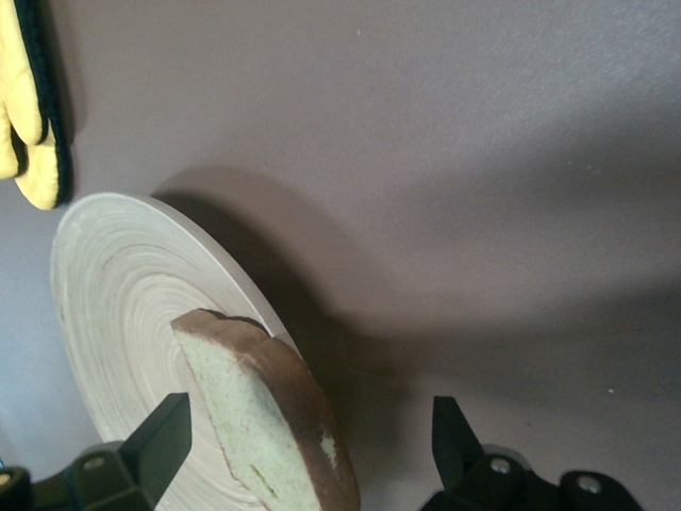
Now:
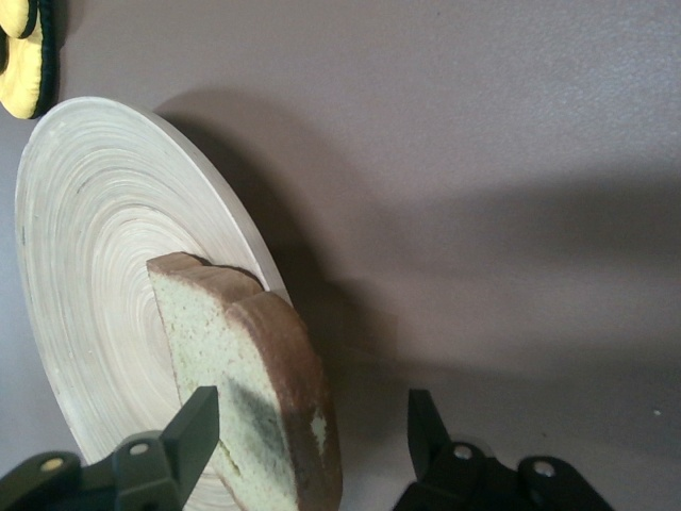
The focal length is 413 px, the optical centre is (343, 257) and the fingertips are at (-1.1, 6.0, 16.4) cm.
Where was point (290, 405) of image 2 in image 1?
[301, 430]
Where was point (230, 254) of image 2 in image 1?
[239, 307]
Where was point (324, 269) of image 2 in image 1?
[321, 306]
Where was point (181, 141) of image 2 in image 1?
[182, 221]
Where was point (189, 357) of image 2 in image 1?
[219, 400]
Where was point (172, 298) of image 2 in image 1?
[196, 352]
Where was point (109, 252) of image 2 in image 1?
[137, 316]
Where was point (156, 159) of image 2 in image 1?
[165, 235]
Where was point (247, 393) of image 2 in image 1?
[267, 426]
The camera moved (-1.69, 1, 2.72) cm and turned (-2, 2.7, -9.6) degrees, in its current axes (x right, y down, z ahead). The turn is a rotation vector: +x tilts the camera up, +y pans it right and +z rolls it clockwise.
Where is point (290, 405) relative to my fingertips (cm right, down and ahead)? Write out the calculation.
In image 1: (301, 430)
Lens distortion: small
Corrected for the turn = (301, 430) rotated by (2, -2.7, 9.6) degrees = (255, 404)
Disparity in x = 255 - 290 = -35 px
Pixels from centre = 255 - 343 = -88 px
Depth = (focal length · move right - pixels from centre · move ahead) / disparity = (413 · (-1.69) - (-88) · 2.72) / (-35) = (-697.97 - (-239.36)) / (-35) = -458.61 / (-35) = 13.1 cm
Right of the camera = (x - centre x) · depth / focal length = (290 - 343) · 13.1 / 413 = -1.7 cm
Down from the camera = (y - centre y) · depth / focal length = (405 - 257) · 13.1 / 413 = 4.7 cm
Offset = (right, down, depth) - fingertips = (-1.7, 4.7, 13.1) - (-1.1, 6.0, 16.4) = (-0.6, -1.3, -3.3) cm
Would closing now pinch that exact spot? maybe
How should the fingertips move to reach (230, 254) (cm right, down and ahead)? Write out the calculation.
In image 1: (239, 307)
Lens distortion: small
Corrected for the turn = (239, 307) rotated by (2, -2.7, 9.6) degrees = (213, 273)
Disparity in y = 273 - 254 = 19 px
Pixels from centre = 273 - 257 = 16 px
Depth = (focal length · move down - pixels from centre · move ahead) / disparity = (413 · 1 - 16 · 2.72) / 19 = (413 - 43.52) / 19 = 369.48 / 19 = 19.4 cm
Right of the camera = (x - centre x) · depth / focal length = (230 - 343) · 19.4 / 413 = -5.3 cm
Down from the camera = (y - centre y) · depth / focal length = (254 - 257) · 19.4 / 413 = -0.1 cm
Offset = (right, down, depth) - fingertips = (-5.3, -0.1, 19.4) - (-1.1, 6.0, 16.4) = (-4.2, -6.1, 3.0) cm
Would closing now pinch that exact spot? no
